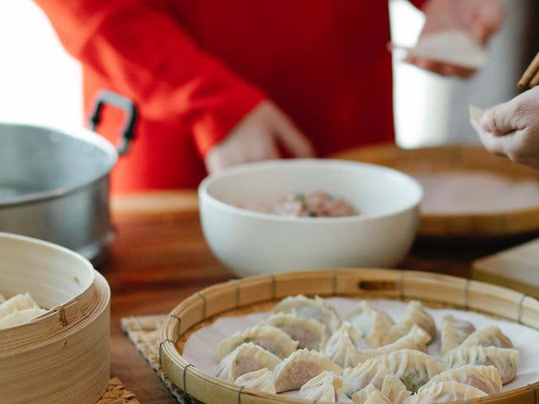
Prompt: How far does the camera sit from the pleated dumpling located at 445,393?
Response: It's about 853 millimeters away.

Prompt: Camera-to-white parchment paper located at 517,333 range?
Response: 973 millimeters, roughly.

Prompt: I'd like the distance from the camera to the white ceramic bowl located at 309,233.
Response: Roughly 1053 millimeters.

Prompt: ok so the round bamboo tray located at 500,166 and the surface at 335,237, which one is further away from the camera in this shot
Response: That's the round bamboo tray located at 500,166.

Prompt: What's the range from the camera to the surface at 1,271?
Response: 959 millimeters, roughly.

